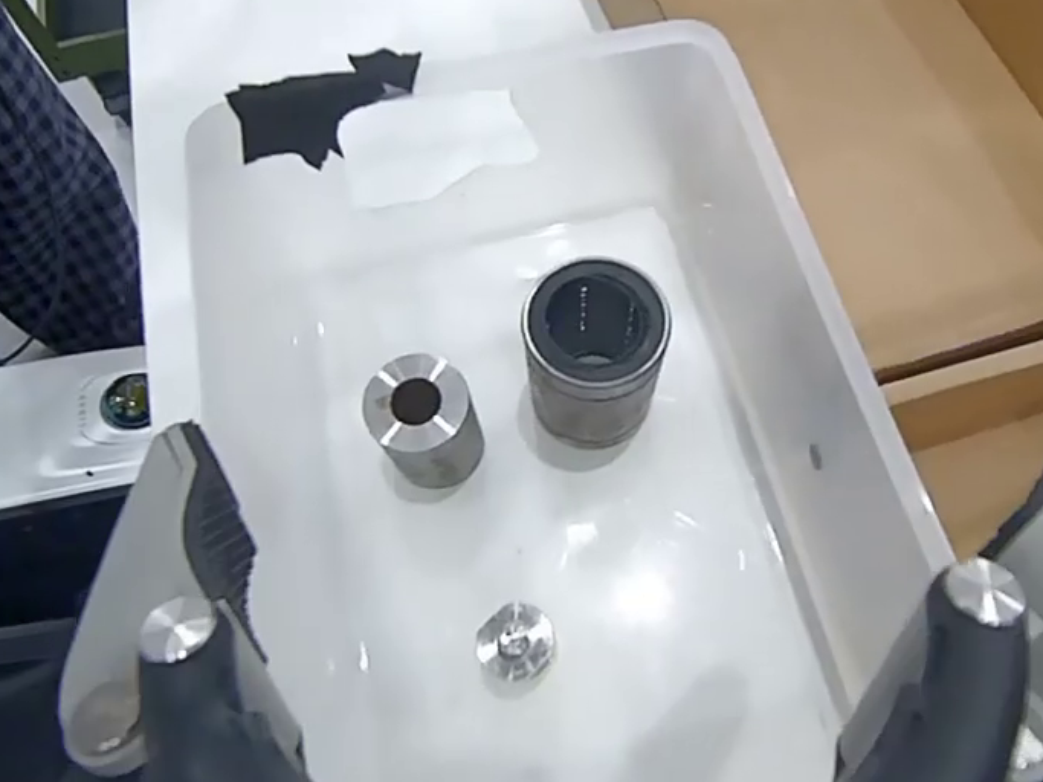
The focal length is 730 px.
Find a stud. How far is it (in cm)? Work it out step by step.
Pixel: (513, 643)
Opposite edges: (495, 676), (539, 610)
Apparent span = √((539 − 495)² + (676 − 610)²) = 79 px
Actual span ≈ 2.7 cm
Depth = focal length × actual span ÷ apparent span = 730 × 2.7 ÷ 79 = 24.9 cm
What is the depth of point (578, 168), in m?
0.32
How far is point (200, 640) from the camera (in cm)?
8.0
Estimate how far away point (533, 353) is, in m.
0.25
